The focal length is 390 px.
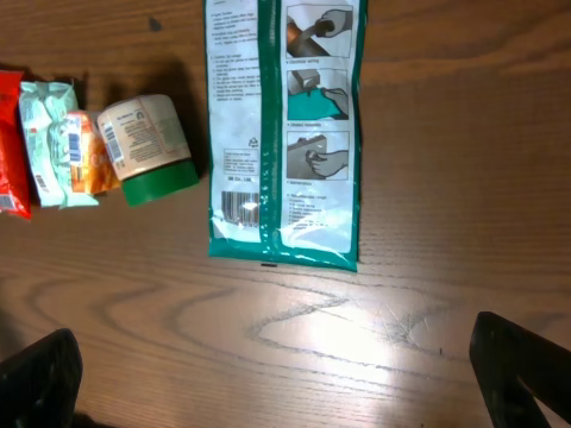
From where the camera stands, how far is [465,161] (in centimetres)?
30.0

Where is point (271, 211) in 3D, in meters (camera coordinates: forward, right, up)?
(0.336, -0.012, 0.003)

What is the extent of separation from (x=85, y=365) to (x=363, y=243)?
1.251 feet

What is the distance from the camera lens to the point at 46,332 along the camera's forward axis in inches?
18.72

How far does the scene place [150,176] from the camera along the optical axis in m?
0.31

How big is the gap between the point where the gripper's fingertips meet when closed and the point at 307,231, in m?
0.24

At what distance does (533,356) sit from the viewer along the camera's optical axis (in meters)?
0.07

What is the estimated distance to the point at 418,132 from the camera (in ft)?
1.00

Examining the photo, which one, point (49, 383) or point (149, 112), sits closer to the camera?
point (49, 383)

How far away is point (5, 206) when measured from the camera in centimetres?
41.0

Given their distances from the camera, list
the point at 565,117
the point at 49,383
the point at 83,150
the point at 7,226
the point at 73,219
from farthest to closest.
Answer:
the point at 7,226
the point at 73,219
the point at 83,150
the point at 565,117
the point at 49,383

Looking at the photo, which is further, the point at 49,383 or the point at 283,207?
the point at 283,207

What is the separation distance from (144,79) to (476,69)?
0.929 ft

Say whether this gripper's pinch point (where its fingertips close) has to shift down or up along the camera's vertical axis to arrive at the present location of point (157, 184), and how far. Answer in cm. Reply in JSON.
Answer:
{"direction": "up", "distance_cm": 5.8}

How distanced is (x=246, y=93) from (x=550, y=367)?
294 millimetres

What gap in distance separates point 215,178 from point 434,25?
0.697 feet

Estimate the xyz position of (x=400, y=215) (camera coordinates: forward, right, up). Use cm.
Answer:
(32.2, 9.4, -0.1)

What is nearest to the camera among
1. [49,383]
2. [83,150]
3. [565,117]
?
[49,383]

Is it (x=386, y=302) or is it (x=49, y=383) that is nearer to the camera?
(x=49, y=383)

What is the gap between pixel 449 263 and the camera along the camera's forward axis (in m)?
0.32

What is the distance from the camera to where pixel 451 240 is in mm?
315

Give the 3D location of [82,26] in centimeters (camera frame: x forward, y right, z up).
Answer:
(36.6, -19.9, 18.4)

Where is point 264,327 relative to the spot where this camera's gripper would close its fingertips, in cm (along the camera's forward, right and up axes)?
(28.7, -1.6, -7.8)

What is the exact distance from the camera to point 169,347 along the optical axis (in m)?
0.42

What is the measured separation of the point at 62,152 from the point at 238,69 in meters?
0.19

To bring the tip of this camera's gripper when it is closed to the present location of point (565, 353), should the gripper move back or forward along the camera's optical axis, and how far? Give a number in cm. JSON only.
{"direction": "back", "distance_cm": 2.2}
